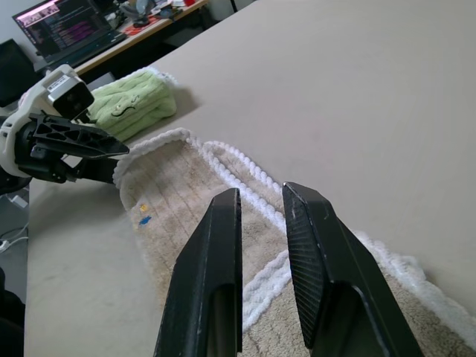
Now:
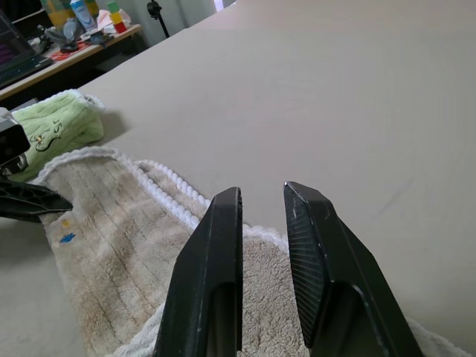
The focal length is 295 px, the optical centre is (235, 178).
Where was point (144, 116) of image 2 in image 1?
[215, 95]
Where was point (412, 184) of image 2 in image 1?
out of view
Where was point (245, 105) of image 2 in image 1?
[324, 87]
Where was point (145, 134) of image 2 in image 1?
[216, 114]
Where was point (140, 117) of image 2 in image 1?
[212, 96]
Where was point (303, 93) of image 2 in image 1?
[394, 76]
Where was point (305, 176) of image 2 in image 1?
[395, 173]
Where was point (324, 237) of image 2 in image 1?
on the gripper
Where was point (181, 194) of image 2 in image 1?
[255, 181]
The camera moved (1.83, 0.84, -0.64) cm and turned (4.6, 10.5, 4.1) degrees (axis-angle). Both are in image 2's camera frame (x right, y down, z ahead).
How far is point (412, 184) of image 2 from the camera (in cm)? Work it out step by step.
Same point in image 1: out of view, so can't triangulate
Estimated depth ≈ 18.7 cm
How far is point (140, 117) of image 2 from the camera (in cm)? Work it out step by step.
Same point in image 1: (212, 96)
Lens distortion: small
With the camera's turn undone = (212, 96) rotated by (-4.6, -10.5, -4.1) degrees = (152, 123)
Shift in x = 152 - 140 = 12 px
Pixels from centre = 152 - 235 = -83 px
Depth = (focal length × move right - pixels from centre × move ahead) / shift = (295 × 1.83 - (-83) × (-0.64)) / 12 = (539.85 - 53.12) / 12 = 486.73 / 12 = 40.6 cm
